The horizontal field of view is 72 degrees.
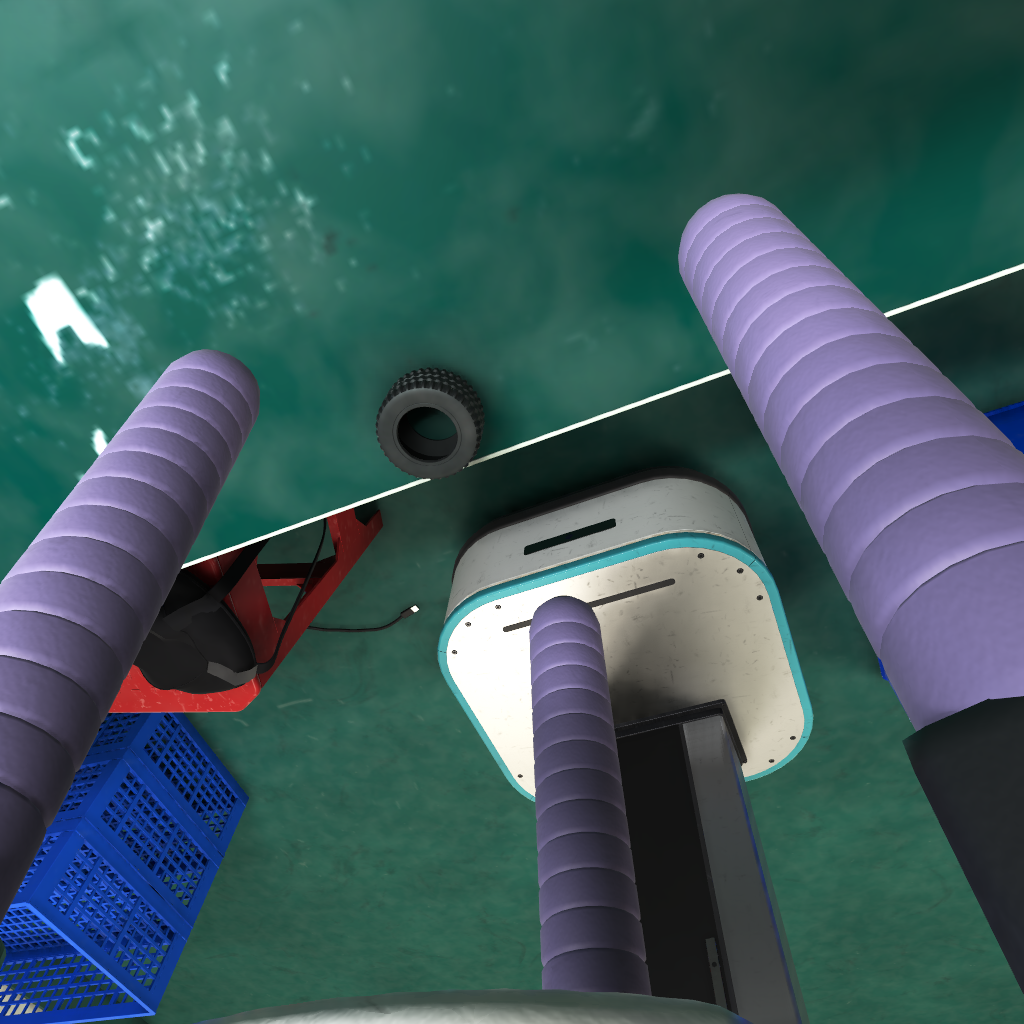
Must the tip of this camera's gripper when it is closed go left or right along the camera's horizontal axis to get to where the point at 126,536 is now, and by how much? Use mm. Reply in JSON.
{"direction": "left", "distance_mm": 46}

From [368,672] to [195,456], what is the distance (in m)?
1.369

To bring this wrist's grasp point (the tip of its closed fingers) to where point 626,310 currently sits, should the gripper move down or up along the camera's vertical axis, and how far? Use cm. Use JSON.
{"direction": "up", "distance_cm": 6.0}

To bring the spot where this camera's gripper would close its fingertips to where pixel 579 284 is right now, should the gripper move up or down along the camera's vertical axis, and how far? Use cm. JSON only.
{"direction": "up", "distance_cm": 6.9}

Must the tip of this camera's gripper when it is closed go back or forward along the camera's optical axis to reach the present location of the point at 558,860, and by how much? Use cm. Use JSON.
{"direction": "back", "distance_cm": 2.2}

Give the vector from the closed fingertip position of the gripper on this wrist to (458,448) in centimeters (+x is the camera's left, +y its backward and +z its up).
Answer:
(1.9, -13.6, 0.9)

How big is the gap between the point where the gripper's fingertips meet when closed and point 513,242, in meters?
0.142

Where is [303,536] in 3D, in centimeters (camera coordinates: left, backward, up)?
(37.2, -124.5, -4.4)

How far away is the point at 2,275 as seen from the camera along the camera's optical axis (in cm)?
27.3

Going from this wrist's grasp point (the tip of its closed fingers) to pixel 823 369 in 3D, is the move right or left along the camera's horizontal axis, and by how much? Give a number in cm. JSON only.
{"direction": "right", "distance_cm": 3.2}

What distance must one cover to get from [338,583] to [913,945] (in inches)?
71.27

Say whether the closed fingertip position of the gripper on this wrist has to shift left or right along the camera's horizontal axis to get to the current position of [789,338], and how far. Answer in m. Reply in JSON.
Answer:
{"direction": "right", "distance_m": 0.031}

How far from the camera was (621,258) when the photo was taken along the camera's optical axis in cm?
25.6

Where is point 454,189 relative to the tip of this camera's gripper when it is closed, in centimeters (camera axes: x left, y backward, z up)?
(1.8, -10.7, 9.8)

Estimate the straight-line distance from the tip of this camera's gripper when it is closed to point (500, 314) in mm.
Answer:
142

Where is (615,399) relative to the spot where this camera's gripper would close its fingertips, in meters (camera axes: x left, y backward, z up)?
(-0.044, -0.144, 0.029)

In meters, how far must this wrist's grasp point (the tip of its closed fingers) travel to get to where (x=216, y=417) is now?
0.053

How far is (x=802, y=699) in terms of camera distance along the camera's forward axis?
102.8 cm

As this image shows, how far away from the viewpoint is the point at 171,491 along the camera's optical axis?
0.096 metres

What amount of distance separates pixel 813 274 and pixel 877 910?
2124 millimetres
